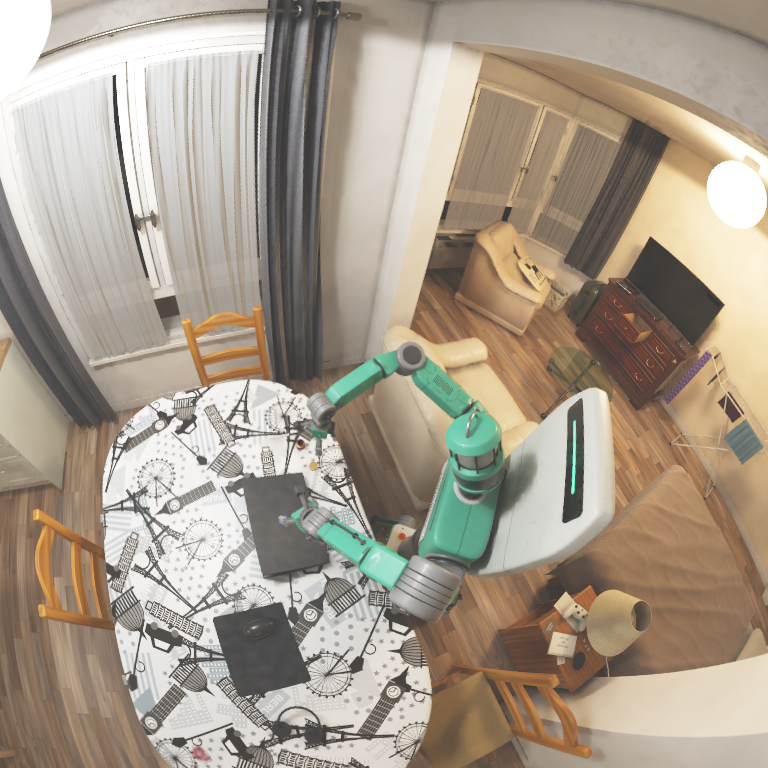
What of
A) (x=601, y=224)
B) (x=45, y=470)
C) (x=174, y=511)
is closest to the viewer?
(x=174, y=511)

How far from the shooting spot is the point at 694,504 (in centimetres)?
173.8

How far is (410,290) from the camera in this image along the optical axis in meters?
2.075

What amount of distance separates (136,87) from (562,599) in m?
2.991

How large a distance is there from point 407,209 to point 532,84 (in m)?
2.483

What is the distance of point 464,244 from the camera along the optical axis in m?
3.660

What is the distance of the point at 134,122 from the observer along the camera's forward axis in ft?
3.123

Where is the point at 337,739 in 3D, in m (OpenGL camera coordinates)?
(-0.150, -1.144, -0.722)

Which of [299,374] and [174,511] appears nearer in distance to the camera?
[174,511]

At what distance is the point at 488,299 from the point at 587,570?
2.582m

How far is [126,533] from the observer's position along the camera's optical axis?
3.360 ft

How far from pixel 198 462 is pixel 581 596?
74.81 inches

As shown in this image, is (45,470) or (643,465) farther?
(643,465)

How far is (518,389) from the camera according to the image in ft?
9.544

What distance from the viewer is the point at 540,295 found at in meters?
3.027

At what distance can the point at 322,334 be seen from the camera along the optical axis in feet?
7.224

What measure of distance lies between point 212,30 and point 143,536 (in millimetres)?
2026

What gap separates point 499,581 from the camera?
1.848 meters

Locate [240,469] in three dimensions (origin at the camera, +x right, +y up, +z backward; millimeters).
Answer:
(-572, -341, -1306)

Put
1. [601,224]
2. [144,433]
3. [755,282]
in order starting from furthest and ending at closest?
1. [601,224]
2. [755,282]
3. [144,433]

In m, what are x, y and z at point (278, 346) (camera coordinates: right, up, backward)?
(-0.674, 0.240, -2.188)

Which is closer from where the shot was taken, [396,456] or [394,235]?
[394,235]

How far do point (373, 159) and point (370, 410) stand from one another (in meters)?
1.651
